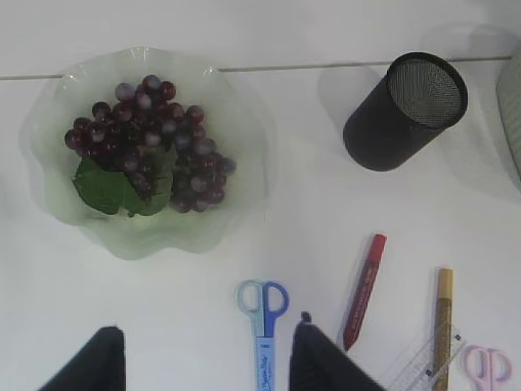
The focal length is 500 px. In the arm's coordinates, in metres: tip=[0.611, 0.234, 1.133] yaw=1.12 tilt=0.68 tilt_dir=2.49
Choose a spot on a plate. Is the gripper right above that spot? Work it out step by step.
Plate: at (57, 143)
Going straight down, the gripper lands at: (138, 377)
Offset right in the picture ≈ -0.087 m
Offset up in the picture ≈ 0.207 m
Picture right, in the arm's axes = (cos(yaw), sin(yaw)) = (cos(1.12), sin(1.12)) = (0.436, 0.900)
Picture up, in the arm's axes = (-sin(yaw), cos(yaw)) = (-0.900, 0.436)
Move = offset right × picture right + offset up × picture up = -0.087 × (0.436, 0.900) + 0.207 × (-0.900, 0.436) = (-0.224, 0.012) m
Target = tip + move = (0.611, 0.234) + (-0.224, 0.012) = (0.387, 0.246) m
Length of the move = √((-0.224)² + 0.012²) = 0.224 m
Lined up (within 0.02 m)? 0.224 ≥ 0.02, so no
